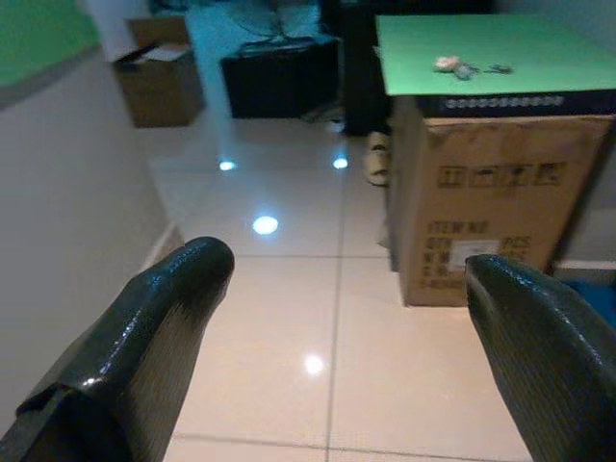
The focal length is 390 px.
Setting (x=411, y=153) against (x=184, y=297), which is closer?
(x=184, y=297)

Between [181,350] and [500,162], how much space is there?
29.97 inches

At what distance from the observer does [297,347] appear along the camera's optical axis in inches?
37.25

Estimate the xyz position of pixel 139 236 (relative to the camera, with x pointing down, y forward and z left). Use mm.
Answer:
(7, 1061, 474)

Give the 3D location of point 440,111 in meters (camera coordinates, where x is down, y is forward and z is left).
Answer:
(-0.217, 0.682, -0.227)

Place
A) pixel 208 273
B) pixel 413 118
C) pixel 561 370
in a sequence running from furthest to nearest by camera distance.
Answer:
1. pixel 413 118
2. pixel 208 273
3. pixel 561 370

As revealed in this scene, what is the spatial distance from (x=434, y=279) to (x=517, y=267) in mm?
880

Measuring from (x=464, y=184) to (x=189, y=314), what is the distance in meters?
0.757

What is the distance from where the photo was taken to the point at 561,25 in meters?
0.929

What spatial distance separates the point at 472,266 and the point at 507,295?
18 millimetres

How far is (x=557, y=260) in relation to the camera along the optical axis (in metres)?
0.934

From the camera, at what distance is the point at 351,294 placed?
1.055 meters

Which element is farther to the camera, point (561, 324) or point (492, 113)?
point (492, 113)

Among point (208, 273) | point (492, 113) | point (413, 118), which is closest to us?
point (208, 273)

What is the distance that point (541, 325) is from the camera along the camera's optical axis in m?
0.071

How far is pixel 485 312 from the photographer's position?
92 millimetres

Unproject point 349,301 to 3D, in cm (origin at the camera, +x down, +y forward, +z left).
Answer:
(18.1, 103.6, -10.1)

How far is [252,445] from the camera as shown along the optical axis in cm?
79.9

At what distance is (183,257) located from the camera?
87mm

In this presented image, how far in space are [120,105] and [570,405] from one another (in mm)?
1103

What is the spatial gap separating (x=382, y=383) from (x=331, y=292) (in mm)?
288

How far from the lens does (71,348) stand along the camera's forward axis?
6.2 centimetres

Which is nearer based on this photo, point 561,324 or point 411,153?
point 561,324
